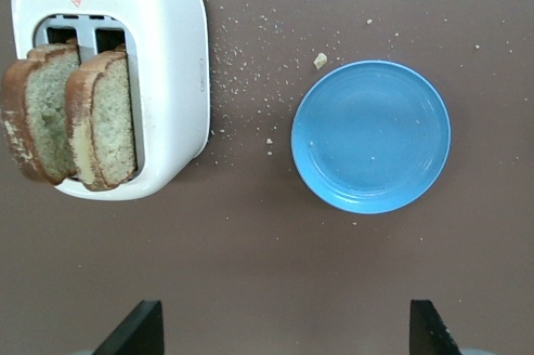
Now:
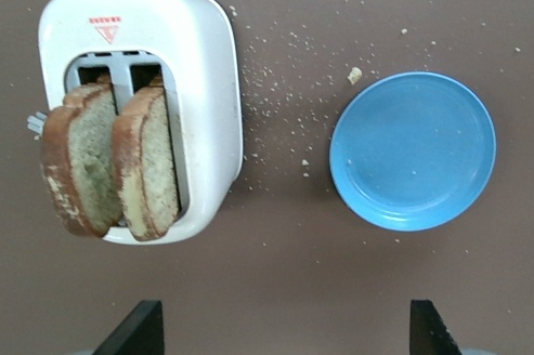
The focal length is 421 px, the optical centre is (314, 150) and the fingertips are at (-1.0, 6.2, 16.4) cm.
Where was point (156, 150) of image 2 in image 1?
[113, 108]
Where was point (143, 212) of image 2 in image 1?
[91, 161]
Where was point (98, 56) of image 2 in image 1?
[65, 18]
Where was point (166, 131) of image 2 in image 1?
[125, 93]
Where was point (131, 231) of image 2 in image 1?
[82, 180]
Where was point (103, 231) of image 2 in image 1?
[57, 179]
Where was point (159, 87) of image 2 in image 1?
[122, 51]
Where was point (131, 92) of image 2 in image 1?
[95, 54]
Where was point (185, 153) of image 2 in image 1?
[143, 115]
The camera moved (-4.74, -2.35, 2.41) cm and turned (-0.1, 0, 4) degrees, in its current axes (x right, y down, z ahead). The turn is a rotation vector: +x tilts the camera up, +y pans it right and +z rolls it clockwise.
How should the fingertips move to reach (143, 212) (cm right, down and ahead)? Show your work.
In image 1: (91, 161)
Lens distortion: small
Corrected for the turn = (91, 161) rotated by (0.1, 0, -4) degrees = (92, 176)
Parallax in x = 92 - 143 = -51 px
Pixels from centre = 92 - 314 = -222 px
Depth = (focal length * move right - pixels from centre * move ahead) / parallax = (421 * (-4.74) - (-222) * 2.41) / (-51) = (-1995.54 - (-535.02)) / (-51) = -1460.52 / (-51) = 28.6 cm
Right of the camera = (x - centre x) * depth / focal length = (143 - 314) * 28.6 / 421 = -11.6 cm
Down from the camera = (y - centre y) * depth / focal length = (212 - 150) * 28.6 / 421 = 4.2 cm
From the fingertips = (right, down, depth) - fingertips = (-11.6, 4.2, 28.6) - (-1.0, 6.2, 16.4) = (-10.6, -2.0, 12.2) cm
Between the fingers? no
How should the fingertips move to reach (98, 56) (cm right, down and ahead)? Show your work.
In image 1: (65, 18)
Lens distortion: small
Corrected for the turn = (65, 18) rotated by (0.1, 0, -4) degrees = (56, 35)
Parallax in x = 56 - 98 = -42 px
Pixels from centre = 56 - 314 = -258 px
Depth = (focal length * move right - pixels from centre * move ahead) / parallax = (421 * (-4.74) - (-258) * 2.41) / (-42) = (-1995.54 - (-621.78)) / (-42) = -1373.76 / (-42) = 32.7 cm
Right of the camera ≈ -17.0 cm
Down from the camera ≈ -7.4 cm
From the fingertips = (right, down, depth) - fingertips = (-17.0, -7.4, 32.7) - (-1.0, 6.2, 16.4) = (-16.0, -13.6, 16.3) cm
Between the fingers? no
